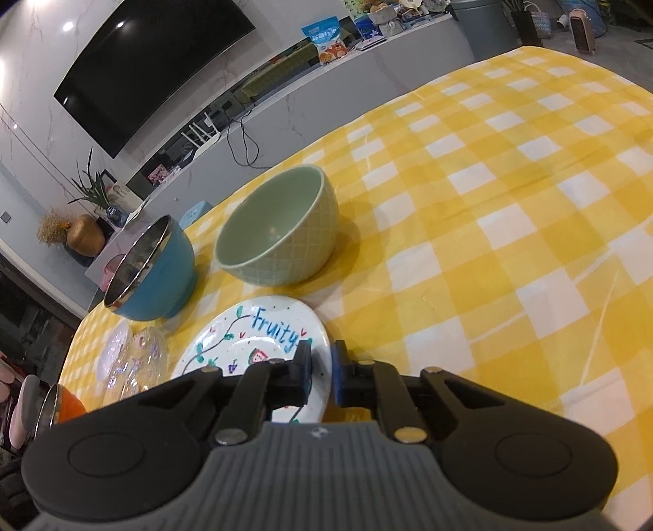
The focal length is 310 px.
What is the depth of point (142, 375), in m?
0.28
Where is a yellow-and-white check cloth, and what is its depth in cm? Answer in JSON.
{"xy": [493, 253], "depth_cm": 15.0}
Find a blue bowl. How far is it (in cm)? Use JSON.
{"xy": [153, 282], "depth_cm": 26.0}
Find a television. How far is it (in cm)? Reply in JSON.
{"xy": [150, 47], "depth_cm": 108.5}
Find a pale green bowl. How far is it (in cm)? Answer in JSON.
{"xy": [286, 244], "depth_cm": 17.1}
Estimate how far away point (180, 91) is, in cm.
138.7
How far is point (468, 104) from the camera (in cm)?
24.8
